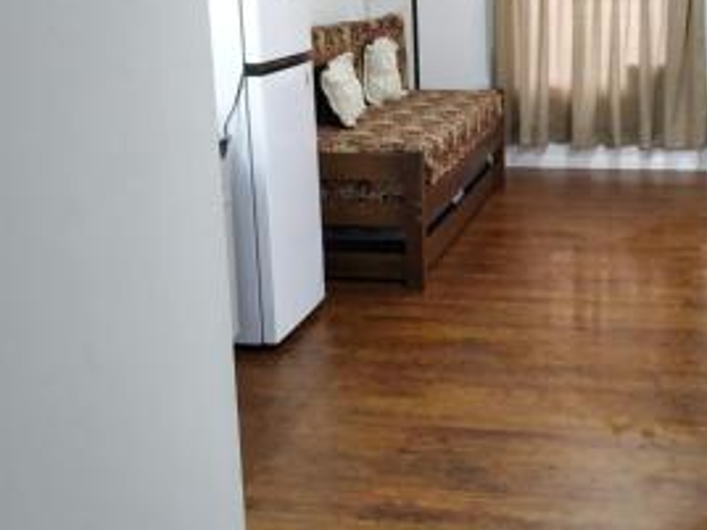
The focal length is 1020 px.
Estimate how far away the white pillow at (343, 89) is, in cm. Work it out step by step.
Edge pixels: (333, 58), (354, 127)
Real size ~ 35.4 cm
Size in the image = sqrt((354 - 333)**2 + (127 - 58)**2) = 72 px
Depth = focal length * real size / size in the image = 1020 * 35.4 / 72 = 501.5 cm
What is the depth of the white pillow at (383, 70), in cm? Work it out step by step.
Edge pixels: (376, 37), (386, 102)
Real size ~ 38.7 cm
Size in the image = sqrt((386 - 376)**2 + (102 - 37)**2) = 66 px
Depth = focal length * real size / size in the image = 1020 * 38.7 / 66 = 598.1 cm
